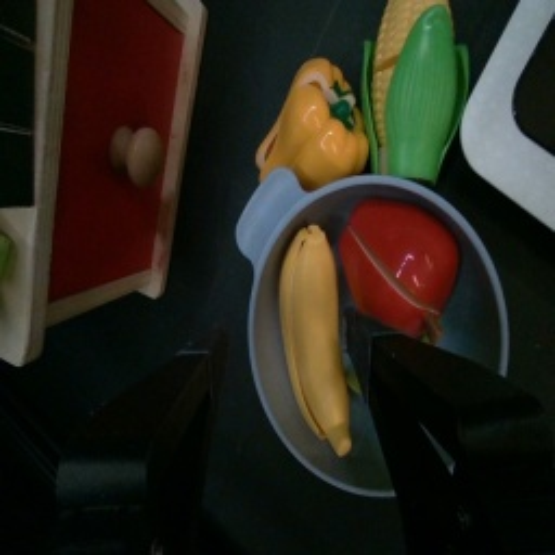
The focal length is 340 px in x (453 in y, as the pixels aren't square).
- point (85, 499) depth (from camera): 6.9cm
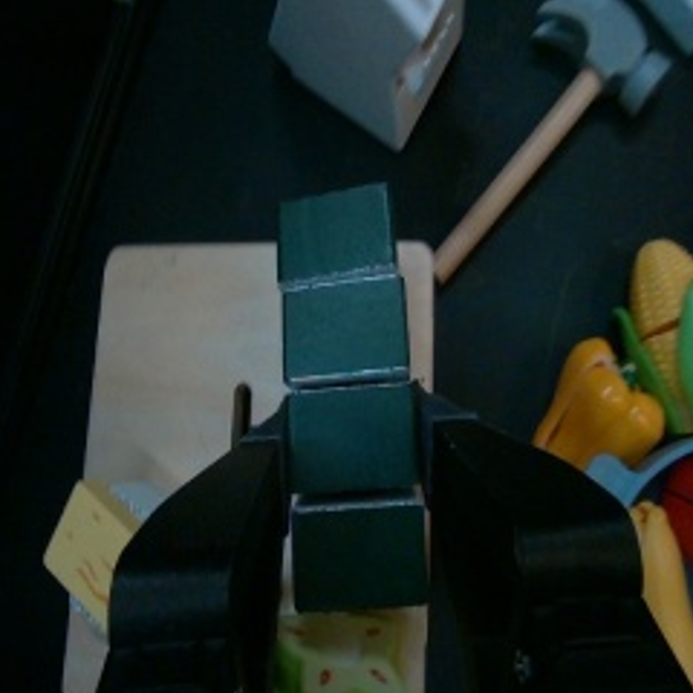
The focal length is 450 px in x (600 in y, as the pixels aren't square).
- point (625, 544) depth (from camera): 7.2cm
